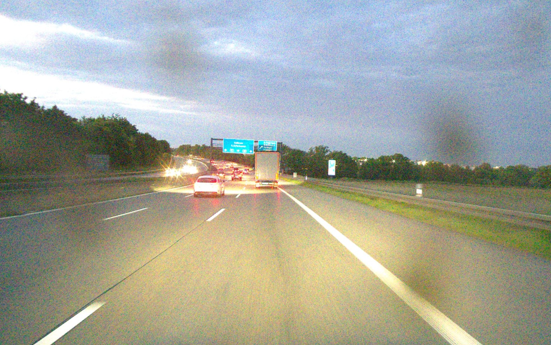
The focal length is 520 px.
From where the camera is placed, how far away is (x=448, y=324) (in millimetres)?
5422

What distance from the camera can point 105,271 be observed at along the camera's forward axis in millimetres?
8166

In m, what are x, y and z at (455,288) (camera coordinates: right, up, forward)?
(2.52, -1.54, 7.14)

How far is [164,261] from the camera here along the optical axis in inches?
367

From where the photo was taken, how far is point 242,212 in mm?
21620

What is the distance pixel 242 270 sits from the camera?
8.40 m

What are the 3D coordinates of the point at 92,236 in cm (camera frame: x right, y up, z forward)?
(-453, -151, 1284)

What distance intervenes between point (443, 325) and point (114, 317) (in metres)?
3.54

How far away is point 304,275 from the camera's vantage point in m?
8.03

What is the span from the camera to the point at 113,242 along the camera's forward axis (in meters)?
11.8

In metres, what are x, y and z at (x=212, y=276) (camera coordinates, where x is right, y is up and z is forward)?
(-0.97, -1.52, 7.95)

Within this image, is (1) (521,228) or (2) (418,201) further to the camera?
(2) (418,201)

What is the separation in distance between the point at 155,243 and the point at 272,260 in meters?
3.52

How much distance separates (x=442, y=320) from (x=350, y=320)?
1.03 metres

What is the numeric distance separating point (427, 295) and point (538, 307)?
50.9 inches

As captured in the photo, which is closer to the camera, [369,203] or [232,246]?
[232,246]

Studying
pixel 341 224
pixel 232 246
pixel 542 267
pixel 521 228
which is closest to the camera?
pixel 542 267

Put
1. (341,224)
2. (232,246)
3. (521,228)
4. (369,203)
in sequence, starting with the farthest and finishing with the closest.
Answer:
1. (369,203)
2. (341,224)
3. (521,228)
4. (232,246)

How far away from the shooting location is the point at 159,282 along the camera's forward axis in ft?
24.4

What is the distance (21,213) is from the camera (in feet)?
66.2

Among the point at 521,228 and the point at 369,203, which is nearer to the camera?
the point at 521,228

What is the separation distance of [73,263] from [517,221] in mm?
10093

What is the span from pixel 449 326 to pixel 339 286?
2125 millimetres
